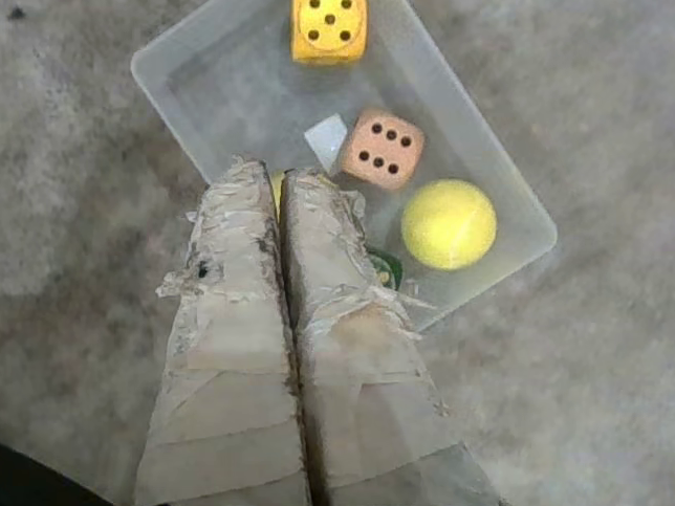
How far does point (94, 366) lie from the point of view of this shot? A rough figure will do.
~0.54 meters
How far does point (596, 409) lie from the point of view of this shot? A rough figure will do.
~0.60 meters
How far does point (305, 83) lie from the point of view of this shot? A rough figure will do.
~0.53 meters
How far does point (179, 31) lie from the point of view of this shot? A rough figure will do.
~0.48 meters
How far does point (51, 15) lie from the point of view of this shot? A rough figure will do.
~0.50 meters
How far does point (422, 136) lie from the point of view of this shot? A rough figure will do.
~0.50 meters
